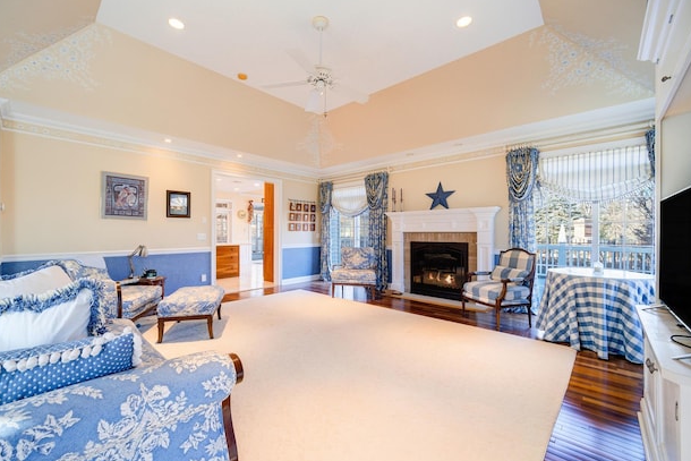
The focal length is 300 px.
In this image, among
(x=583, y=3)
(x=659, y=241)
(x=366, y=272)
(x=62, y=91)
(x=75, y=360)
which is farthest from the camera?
(x=366, y=272)

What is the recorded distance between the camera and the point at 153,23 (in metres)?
3.25

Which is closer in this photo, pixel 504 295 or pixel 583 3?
pixel 583 3

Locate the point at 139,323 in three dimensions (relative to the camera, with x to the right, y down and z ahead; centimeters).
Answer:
(-283, 128, 412)

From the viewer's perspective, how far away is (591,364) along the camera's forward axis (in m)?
2.86

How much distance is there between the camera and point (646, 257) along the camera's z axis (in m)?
3.77

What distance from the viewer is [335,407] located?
215 cm

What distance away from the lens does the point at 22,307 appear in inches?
44.4

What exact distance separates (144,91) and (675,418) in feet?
18.5

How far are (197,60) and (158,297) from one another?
316 cm

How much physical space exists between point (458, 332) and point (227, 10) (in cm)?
434

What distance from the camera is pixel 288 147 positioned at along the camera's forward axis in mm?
6206

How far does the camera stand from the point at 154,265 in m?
5.15

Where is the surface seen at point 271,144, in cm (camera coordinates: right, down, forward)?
(-145, -168, 591)

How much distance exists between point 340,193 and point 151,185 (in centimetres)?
390

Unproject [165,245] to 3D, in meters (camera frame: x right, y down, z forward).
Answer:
(-3.17, 0.26, 5.30)

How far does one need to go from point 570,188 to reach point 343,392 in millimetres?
4105

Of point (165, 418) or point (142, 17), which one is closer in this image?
point (165, 418)

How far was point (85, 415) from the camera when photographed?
2.70ft

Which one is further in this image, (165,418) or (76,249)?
(76,249)

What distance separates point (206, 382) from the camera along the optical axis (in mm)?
1082

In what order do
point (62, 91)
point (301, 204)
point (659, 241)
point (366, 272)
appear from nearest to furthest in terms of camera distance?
point (659, 241) < point (62, 91) < point (366, 272) < point (301, 204)

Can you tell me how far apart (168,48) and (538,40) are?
14.1 ft
